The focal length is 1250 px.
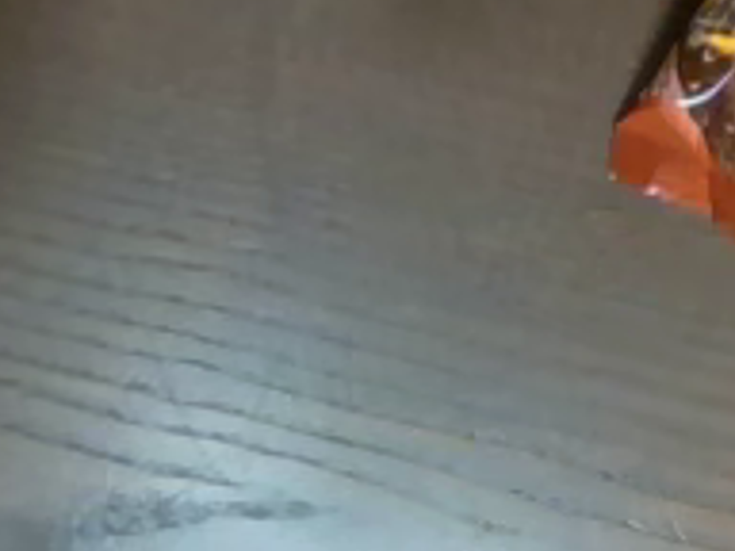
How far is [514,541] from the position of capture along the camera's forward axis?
0.943 feet

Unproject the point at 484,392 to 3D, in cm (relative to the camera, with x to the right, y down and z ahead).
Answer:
(2.7, 2.6, 28.2)

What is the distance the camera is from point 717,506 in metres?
0.28

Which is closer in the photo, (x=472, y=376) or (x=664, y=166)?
(x=664, y=166)

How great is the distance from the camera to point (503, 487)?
0.28 meters

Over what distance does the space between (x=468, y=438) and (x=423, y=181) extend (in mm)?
59

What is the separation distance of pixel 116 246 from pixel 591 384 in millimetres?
107

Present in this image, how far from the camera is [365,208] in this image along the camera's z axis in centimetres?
27.6

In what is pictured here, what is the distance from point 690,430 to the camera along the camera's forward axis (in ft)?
0.92

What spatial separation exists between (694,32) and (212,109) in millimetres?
102

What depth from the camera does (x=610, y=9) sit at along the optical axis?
10.51 inches

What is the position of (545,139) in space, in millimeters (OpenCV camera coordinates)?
(39, -29, 272)

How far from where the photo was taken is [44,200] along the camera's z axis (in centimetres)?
27.9

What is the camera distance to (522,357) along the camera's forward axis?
28.0 centimetres

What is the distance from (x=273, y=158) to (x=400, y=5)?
0.04 meters

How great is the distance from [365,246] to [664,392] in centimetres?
7.5

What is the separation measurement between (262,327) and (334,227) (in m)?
0.03

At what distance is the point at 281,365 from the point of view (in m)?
0.28

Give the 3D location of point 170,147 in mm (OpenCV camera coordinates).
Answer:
(-39, -26, 276)
